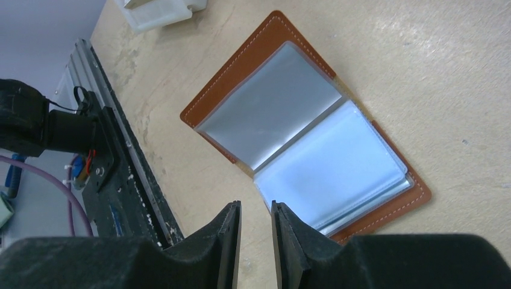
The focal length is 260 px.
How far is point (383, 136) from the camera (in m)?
0.170
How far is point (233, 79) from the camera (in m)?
0.186
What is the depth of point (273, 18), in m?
0.168
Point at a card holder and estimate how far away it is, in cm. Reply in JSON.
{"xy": [270, 108], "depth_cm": 19.5}
